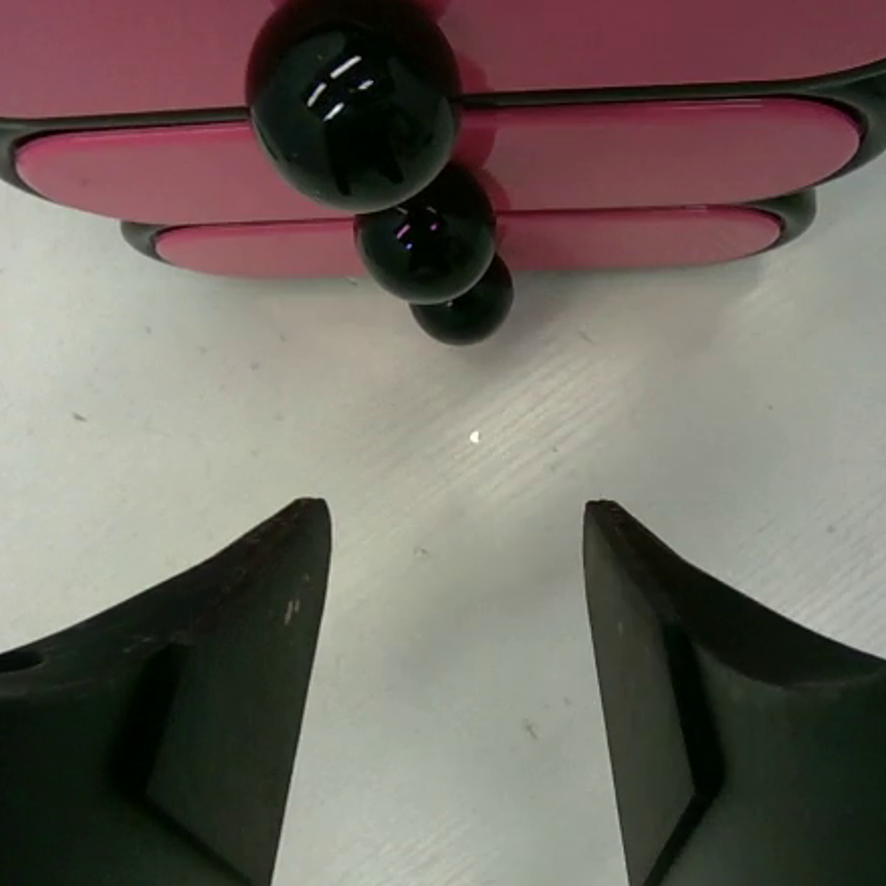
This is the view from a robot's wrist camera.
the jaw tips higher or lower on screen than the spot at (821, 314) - Lower
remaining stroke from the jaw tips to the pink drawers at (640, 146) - 2.3in
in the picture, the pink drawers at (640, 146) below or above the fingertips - Above
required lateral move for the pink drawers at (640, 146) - Right
